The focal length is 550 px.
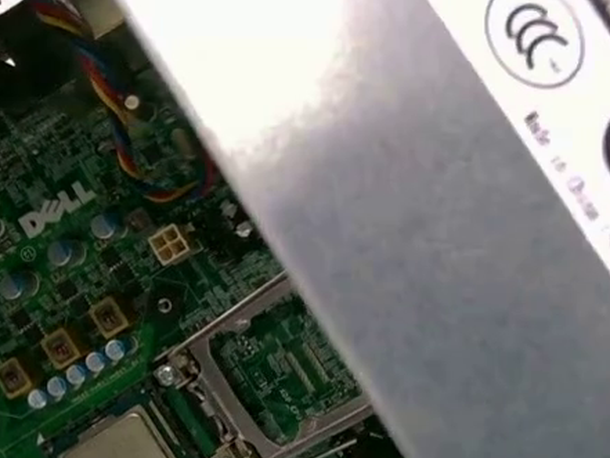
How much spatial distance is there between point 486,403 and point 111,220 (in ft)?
0.53

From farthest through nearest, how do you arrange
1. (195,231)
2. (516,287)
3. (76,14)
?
(195,231)
(76,14)
(516,287)

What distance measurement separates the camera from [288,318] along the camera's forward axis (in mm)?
179

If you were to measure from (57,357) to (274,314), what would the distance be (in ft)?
0.23

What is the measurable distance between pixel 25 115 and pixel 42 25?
1.89 inches

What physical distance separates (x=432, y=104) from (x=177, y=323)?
159 millimetres

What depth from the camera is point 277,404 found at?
17.9 centimetres

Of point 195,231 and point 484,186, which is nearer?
point 484,186

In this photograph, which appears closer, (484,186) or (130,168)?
(484,186)

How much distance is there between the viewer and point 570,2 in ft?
0.12

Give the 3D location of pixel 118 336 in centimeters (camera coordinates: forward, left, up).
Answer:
(18.1, 6.0, -3.5)

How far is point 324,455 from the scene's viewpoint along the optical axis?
6.96 inches

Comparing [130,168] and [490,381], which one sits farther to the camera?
[130,168]

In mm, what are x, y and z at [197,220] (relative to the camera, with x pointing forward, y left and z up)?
(181, 35, 3)

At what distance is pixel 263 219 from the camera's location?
3.8cm

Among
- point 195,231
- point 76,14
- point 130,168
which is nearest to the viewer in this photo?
point 130,168

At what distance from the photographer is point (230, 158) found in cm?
3.9

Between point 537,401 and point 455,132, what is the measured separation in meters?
0.02

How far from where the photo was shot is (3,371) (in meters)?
0.18

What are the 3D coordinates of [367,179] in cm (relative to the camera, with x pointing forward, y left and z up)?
(3.7, -0.4, 0.3)

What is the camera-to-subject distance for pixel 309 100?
0.04m

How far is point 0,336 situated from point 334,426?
11.4 cm

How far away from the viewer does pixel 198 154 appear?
0.18m
